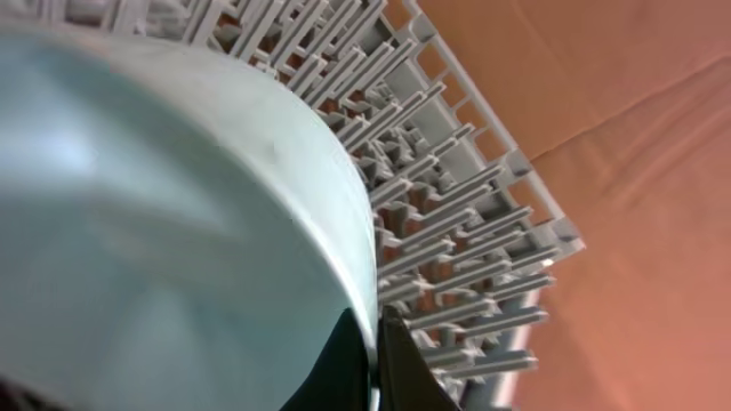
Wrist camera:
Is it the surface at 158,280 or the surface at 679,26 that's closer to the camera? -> surface at 158,280
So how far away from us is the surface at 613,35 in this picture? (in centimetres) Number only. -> 39.8
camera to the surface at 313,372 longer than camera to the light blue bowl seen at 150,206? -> no
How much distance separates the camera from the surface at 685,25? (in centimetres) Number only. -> 36.6
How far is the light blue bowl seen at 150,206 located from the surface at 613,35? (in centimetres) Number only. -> 47.6
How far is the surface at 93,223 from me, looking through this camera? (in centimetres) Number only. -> 13.4
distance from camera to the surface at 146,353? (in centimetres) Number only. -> 13.6
